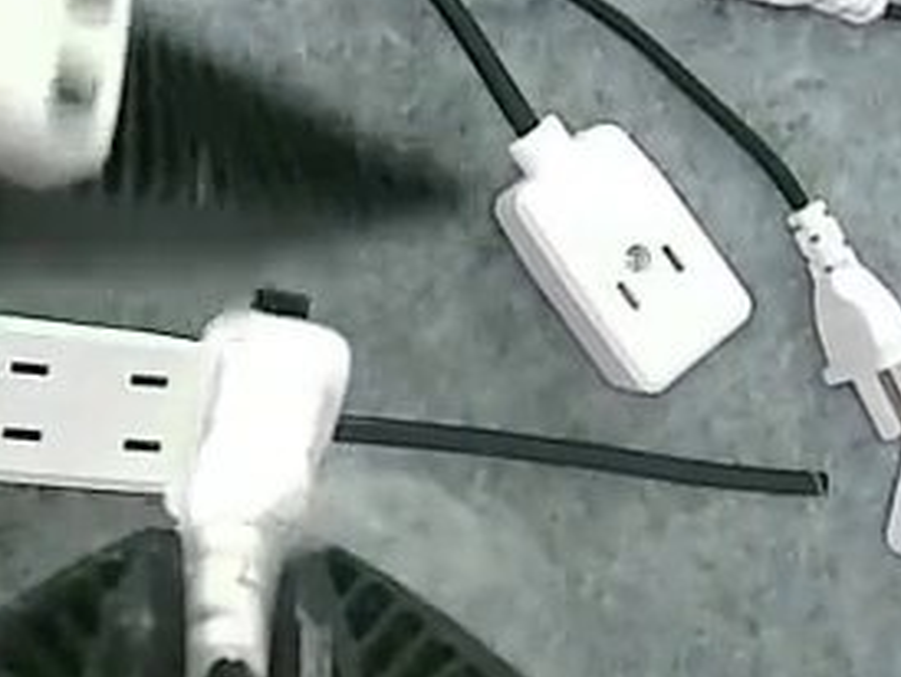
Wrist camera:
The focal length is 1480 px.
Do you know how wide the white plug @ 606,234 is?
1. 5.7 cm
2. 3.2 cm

2

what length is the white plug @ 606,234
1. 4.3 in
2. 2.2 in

2

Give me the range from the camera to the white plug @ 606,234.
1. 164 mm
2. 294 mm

2

